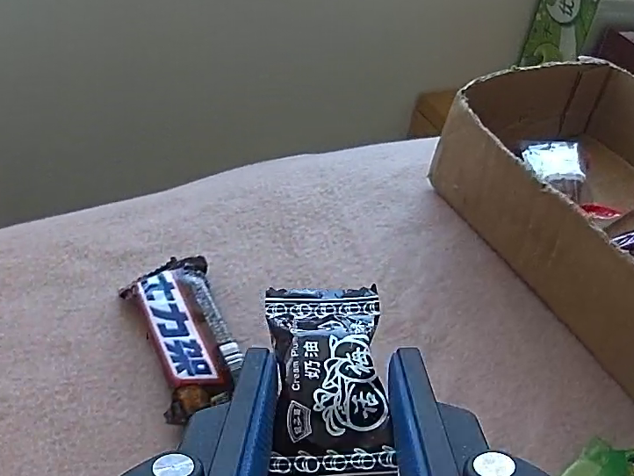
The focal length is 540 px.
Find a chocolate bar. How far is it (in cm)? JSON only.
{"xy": [182, 336], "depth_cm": 19.5}
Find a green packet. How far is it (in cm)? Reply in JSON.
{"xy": [621, 468], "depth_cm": 18.0}
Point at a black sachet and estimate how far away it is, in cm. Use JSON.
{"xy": [331, 371], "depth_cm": 11.5}
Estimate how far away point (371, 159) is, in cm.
31.2
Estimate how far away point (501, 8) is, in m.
0.82
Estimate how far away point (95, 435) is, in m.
0.18
